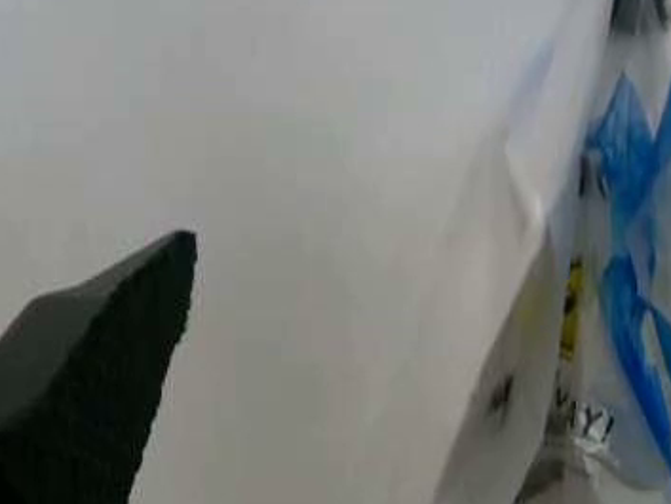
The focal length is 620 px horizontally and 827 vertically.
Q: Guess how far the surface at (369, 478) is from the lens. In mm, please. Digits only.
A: 492
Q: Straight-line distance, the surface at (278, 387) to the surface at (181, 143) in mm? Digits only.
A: 153
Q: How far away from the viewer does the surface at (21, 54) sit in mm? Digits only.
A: 435
